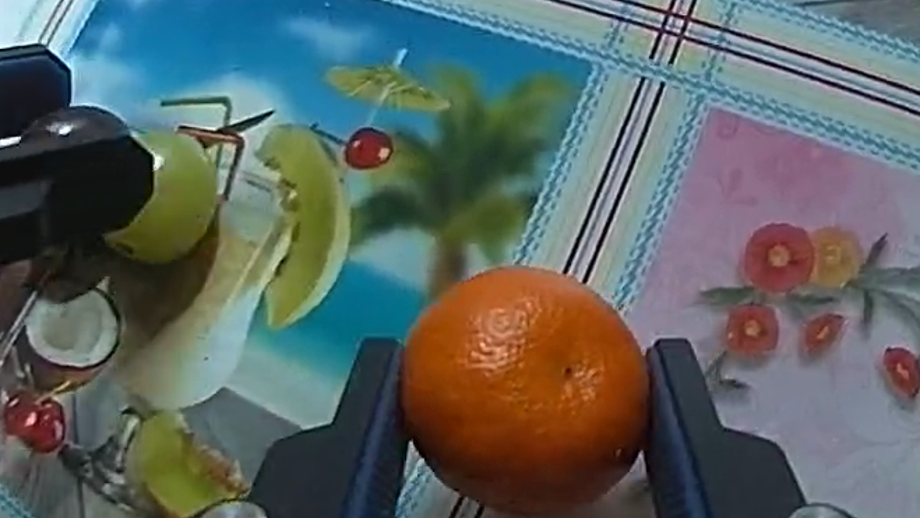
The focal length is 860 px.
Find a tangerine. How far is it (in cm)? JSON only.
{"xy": [525, 409], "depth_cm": 10.4}
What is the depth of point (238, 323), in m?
0.155
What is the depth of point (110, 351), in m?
0.155
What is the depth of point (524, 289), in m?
0.114
